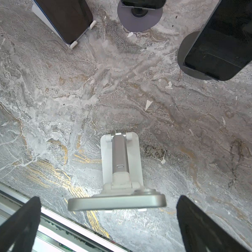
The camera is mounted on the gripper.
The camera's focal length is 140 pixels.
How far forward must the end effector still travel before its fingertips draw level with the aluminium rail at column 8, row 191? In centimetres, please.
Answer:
The aluminium rail at column 8, row 191: 12.0 cm.
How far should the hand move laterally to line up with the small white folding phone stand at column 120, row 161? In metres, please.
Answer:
Probably 0.018 m to the right.
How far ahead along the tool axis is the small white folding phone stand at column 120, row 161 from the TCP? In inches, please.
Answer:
It's 3.3 in.
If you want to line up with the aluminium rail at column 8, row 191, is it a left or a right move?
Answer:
Left, that's it.
